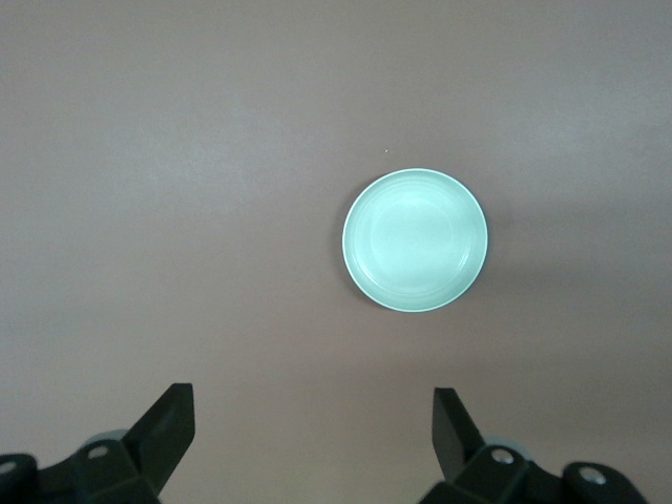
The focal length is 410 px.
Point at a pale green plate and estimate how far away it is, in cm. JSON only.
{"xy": [416, 230], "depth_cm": 52.6}
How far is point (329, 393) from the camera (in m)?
0.567
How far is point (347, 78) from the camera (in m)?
0.503
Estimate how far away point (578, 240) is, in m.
0.518
